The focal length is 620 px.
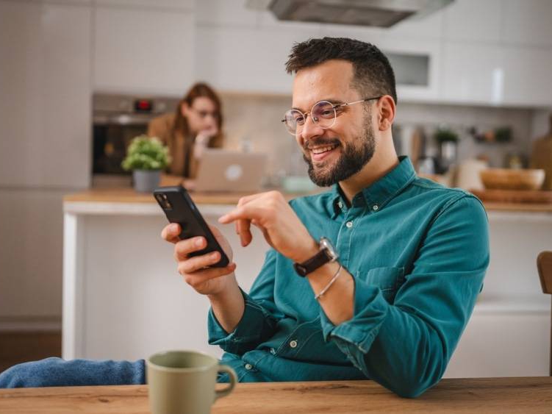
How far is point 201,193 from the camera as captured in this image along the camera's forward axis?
121 inches

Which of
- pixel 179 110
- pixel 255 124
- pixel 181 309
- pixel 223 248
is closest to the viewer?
pixel 223 248

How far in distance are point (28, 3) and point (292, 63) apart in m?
3.36

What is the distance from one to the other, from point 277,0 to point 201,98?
2.58ft

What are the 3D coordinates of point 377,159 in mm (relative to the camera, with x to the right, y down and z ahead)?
(220, -102, 1355)

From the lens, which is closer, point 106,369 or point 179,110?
point 106,369

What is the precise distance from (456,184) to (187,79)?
7.65ft

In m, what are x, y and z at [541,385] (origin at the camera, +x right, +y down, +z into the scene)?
(0.40, 0.27, 0.94)

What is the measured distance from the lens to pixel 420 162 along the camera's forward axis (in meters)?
5.07

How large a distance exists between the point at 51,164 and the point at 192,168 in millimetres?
960

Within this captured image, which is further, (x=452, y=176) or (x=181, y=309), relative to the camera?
(x=452, y=176)

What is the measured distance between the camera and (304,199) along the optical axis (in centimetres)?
152

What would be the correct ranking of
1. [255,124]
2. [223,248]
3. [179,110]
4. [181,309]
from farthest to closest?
[255,124] > [179,110] > [181,309] > [223,248]

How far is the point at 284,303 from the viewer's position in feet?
4.41

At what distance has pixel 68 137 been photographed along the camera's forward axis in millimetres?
4142

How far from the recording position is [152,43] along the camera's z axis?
166 inches

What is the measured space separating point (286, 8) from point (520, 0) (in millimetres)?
2335

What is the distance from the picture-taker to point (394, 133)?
15.9ft

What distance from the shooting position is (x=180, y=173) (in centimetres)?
408

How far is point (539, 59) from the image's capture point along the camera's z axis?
16.2ft

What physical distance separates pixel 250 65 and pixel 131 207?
2.28 meters

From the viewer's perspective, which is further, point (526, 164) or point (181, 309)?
point (526, 164)

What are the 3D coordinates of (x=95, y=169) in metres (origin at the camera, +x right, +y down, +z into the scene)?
(-1.25, -0.26, 4.33)
